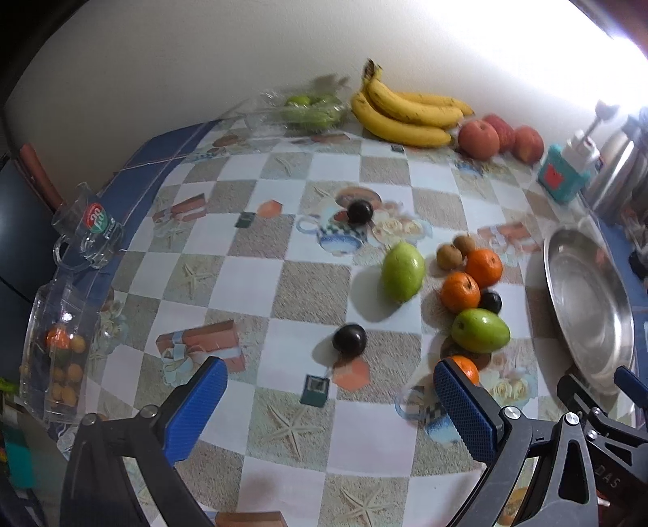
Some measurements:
the spot at pixel (425, 176) camera range: 29.1 cm
lens-to-spot at pixel (317, 238) distance: 25.4 cm
further back: the spot at pixel (431, 434) or the spot at pixel (433, 291): the spot at pixel (433, 291)
depth reading for the spot at pixel (359, 370): 18.9 cm
